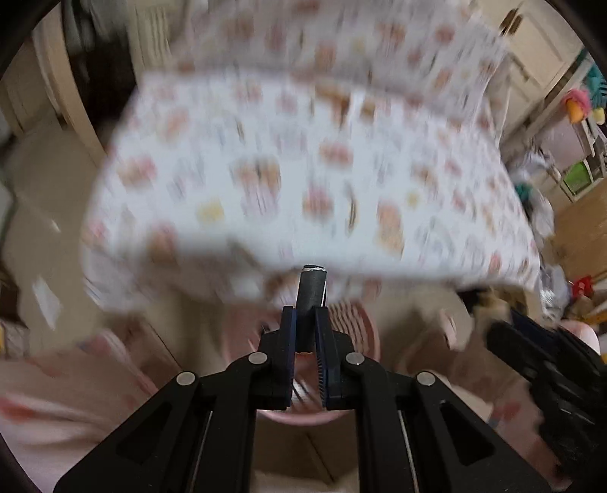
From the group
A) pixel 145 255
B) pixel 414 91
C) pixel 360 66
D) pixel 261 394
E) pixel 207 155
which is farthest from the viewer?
pixel 414 91

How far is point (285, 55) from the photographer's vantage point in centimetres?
19.3

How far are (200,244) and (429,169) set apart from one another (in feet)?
0.77

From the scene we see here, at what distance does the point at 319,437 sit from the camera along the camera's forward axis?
43.2 cm

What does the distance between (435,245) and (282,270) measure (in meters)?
0.13

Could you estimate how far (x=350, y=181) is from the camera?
0.594ft

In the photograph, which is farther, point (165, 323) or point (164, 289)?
point (165, 323)

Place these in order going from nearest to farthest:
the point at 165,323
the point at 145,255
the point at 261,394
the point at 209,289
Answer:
1. the point at 261,394
2. the point at 145,255
3. the point at 209,289
4. the point at 165,323

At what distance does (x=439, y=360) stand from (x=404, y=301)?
0.21m

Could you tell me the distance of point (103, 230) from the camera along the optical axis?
122mm

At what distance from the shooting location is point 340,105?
21.9 cm

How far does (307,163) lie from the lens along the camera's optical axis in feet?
0.59

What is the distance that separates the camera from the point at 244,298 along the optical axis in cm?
20.6

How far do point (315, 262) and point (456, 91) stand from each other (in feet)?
1.08

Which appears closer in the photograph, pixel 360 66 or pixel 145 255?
pixel 145 255

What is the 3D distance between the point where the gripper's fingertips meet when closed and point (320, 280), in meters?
0.02

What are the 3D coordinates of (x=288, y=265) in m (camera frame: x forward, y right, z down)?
(0.150, -0.009, 0.008)

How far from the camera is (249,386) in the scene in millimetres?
63

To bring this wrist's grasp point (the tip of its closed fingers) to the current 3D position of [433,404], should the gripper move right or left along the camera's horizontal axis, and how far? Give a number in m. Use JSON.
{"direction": "right", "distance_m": 0.038}

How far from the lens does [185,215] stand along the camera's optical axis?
14.1 cm

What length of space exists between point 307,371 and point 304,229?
1.442 feet

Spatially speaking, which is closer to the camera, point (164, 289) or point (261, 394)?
point (261, 394)

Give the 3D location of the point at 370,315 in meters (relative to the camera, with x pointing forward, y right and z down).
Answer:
(0.358, 0.112, 0.101)

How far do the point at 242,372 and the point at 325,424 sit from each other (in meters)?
0.55

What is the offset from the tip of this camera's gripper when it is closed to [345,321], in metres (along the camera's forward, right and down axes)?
(0.285, 0.080, 0.092)

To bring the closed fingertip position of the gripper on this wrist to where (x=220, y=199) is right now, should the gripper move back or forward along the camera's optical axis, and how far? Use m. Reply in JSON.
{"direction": "forward", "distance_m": 0.021}

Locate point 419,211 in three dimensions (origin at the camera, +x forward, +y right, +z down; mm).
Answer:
(187, 105, -37)
